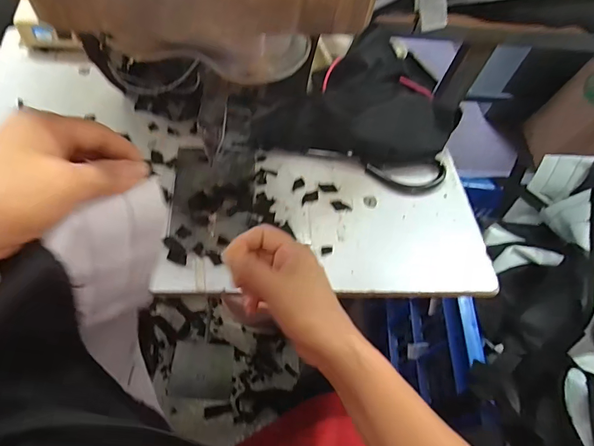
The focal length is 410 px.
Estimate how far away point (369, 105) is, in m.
0.489
